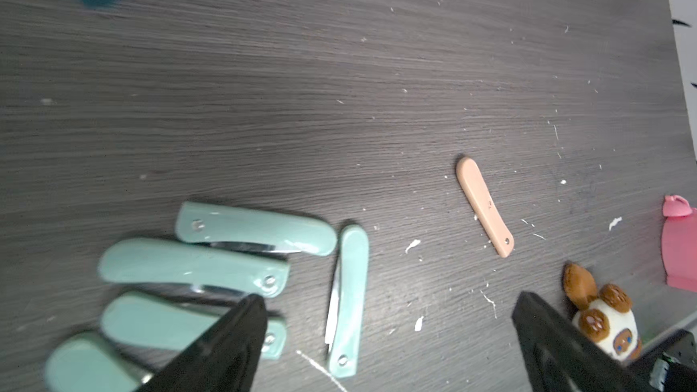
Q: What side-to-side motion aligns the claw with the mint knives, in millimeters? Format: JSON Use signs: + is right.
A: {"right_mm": -86}
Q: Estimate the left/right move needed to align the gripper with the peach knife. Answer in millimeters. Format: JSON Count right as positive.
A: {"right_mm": 95}
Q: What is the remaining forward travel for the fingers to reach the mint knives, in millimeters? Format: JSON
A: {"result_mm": 73}
